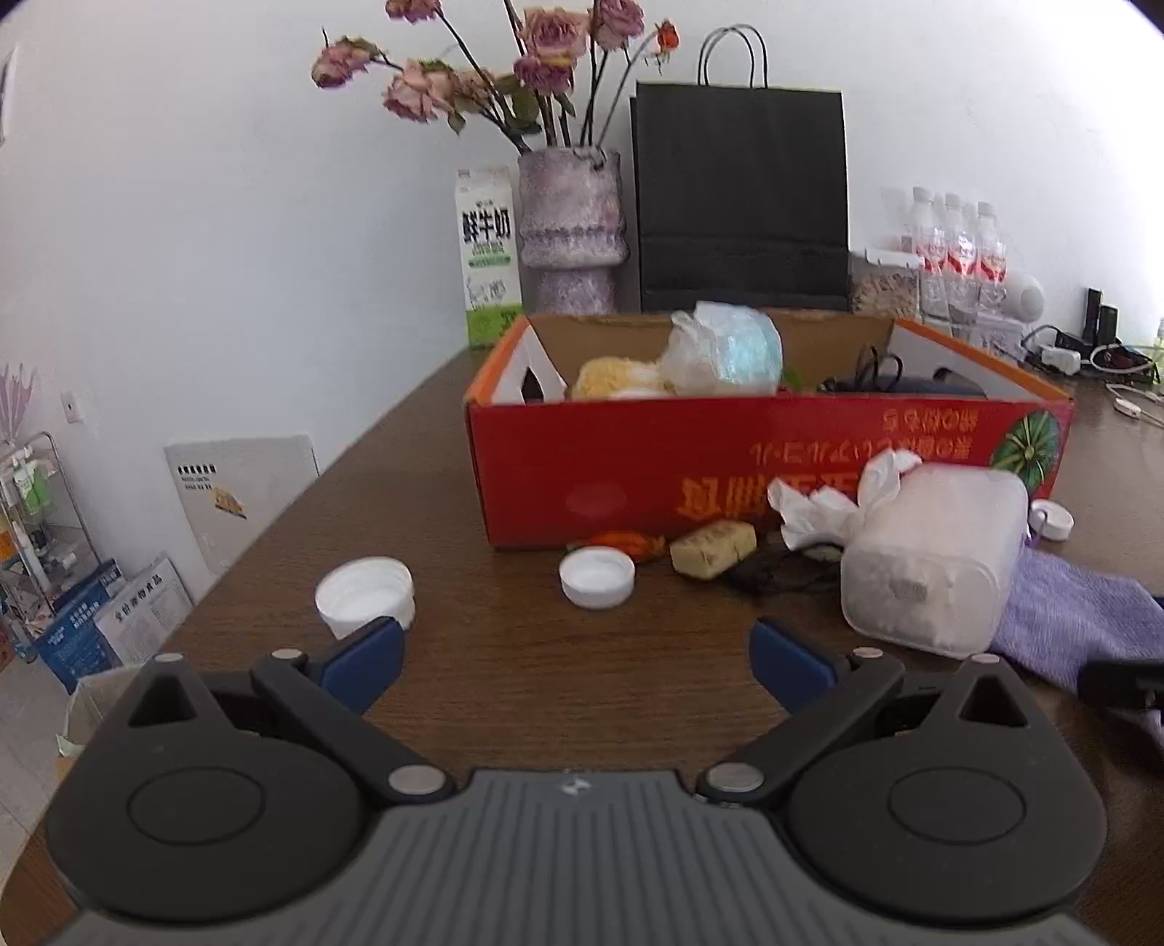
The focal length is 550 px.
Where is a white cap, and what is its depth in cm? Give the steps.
Location: (596, 576)
Opposite edges: (560, 578), (634, 578)
Size in pixels = 634 - 560 = 74 px
Real size: about 2.9 cm
Depth = focal length * real size / size in pixels = 550 * 2.9 / 74 = 21.6 cm
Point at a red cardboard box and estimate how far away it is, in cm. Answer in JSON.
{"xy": [564, 471], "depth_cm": 22.6}
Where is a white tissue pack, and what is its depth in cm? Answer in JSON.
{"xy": [927, 570], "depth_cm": 15.1}
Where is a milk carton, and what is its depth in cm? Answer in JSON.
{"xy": [487, 218], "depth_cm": 60.1}
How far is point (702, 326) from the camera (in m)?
0.256
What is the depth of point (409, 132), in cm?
63.3
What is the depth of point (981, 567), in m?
0.138
